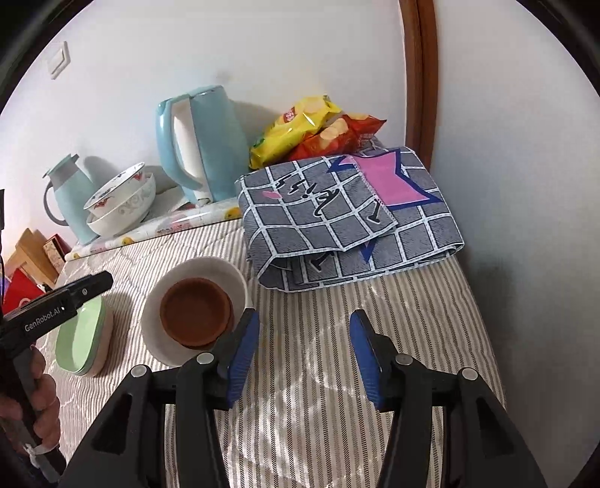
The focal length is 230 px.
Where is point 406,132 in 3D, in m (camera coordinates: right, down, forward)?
(0.236, -0.287, 0.445)

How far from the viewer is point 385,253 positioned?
0.842 feet

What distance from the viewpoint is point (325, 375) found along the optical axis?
0.634 feet

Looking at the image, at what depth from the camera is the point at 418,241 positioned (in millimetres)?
242

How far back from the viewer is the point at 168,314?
0.191 metres

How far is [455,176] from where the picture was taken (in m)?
0.365

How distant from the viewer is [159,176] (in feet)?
1.536

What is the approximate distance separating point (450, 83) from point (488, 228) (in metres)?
0.273

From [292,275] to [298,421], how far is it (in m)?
0.156

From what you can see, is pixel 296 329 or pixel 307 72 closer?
pixel 296 329

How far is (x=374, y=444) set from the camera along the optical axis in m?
0.143

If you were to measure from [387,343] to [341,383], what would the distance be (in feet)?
0.422

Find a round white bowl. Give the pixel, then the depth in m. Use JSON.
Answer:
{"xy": [155, 329], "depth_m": 0.190}

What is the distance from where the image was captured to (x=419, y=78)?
0.317 metres

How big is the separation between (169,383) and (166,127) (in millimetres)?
307

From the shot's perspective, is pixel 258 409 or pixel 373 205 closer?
pixel 258 409

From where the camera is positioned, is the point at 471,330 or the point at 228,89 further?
the point at 228,89

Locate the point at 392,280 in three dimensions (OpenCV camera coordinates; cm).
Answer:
(9.9, 2.8, 24.8)
